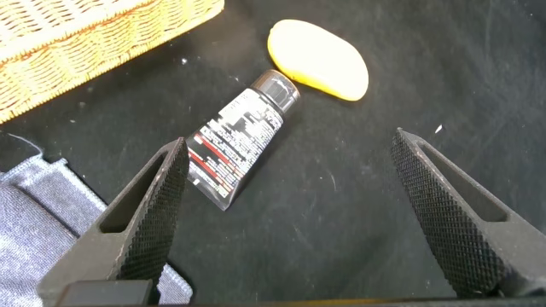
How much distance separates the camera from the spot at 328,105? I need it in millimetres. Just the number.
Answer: 315
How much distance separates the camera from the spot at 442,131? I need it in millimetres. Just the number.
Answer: 351
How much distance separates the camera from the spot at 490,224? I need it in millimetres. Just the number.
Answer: 75
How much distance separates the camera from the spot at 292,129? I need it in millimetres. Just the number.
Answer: 294
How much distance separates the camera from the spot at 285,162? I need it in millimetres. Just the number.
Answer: 281
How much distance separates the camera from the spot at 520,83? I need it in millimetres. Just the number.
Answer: 426
